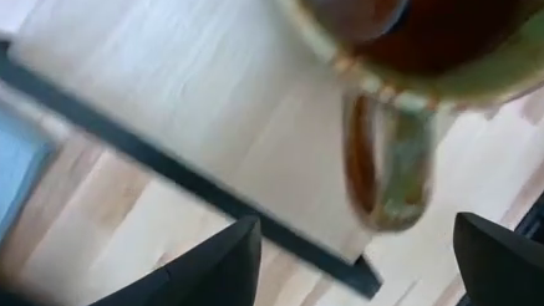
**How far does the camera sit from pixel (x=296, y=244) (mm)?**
Maybe 208 millimetres.

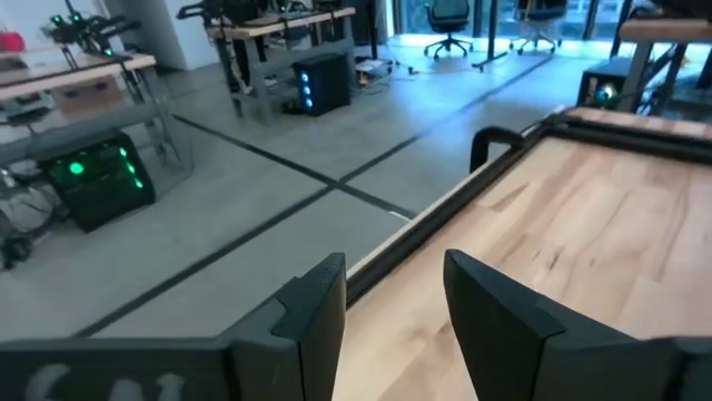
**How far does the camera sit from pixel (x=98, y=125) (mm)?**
Maybe 2313 millimetres.

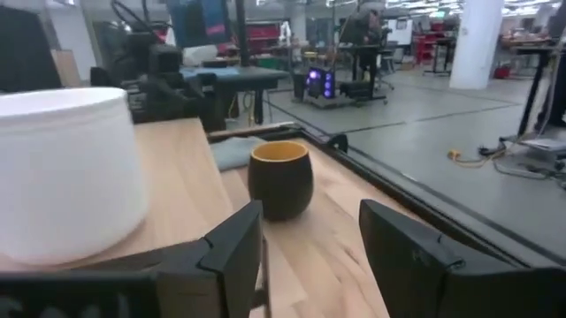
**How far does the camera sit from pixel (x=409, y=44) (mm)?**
Maybe 6001 millimetres.

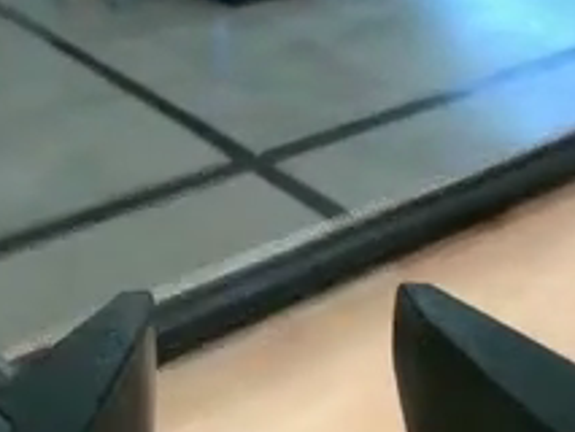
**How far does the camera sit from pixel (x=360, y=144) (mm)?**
Maybe 2558 millimetres.

